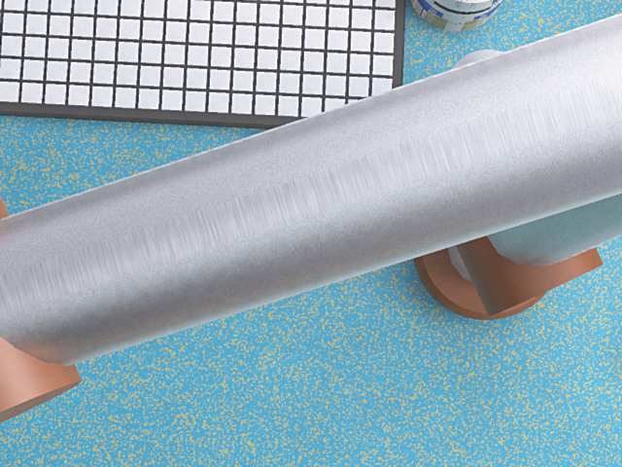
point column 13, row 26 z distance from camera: 4 feet
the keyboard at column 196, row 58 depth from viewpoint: 4 feet
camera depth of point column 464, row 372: 4 feet
